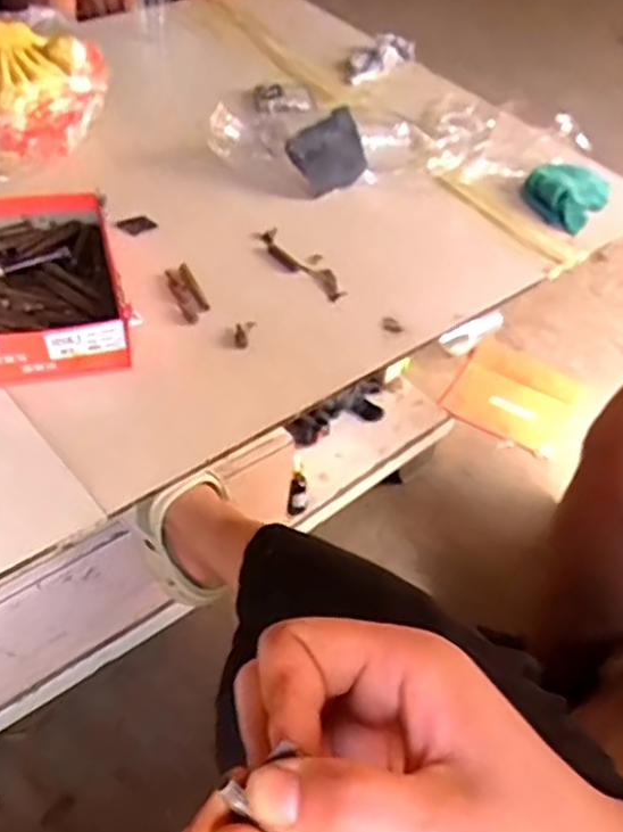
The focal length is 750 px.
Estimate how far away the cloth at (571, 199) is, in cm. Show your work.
Opposite edges: (531, 171), (587, 222)
Actual size ≈ 9.1 cm
Size in pixels = sqrt((587 - 531)^2 + (222 - 171)^2) = 76 px
Distance from the camera = focal length * actual size / size in pixels = 750 * 9.1 / 76 = 89.8 cm
